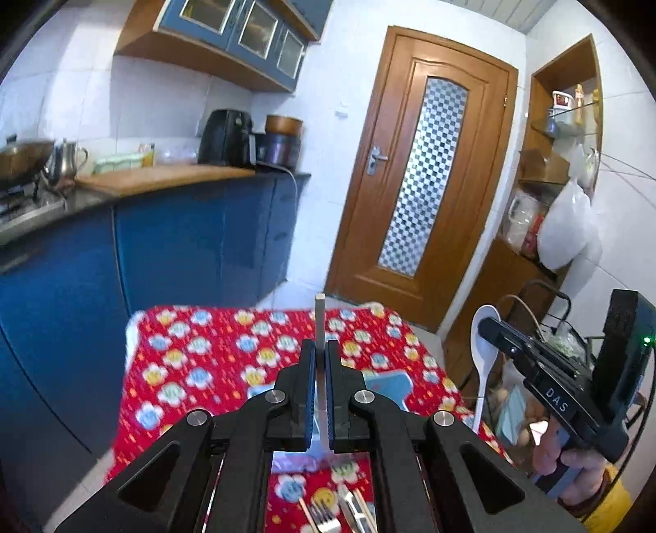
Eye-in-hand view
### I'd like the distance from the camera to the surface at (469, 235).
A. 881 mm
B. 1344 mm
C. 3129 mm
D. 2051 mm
B.

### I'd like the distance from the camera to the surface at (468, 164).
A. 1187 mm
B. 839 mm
A.

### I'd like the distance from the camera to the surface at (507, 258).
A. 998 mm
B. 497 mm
A.

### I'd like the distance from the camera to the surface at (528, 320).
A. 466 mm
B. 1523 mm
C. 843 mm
A.

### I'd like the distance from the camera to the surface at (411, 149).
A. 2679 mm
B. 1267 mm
B.

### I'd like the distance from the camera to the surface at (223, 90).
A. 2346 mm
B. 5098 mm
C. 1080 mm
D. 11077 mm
C.

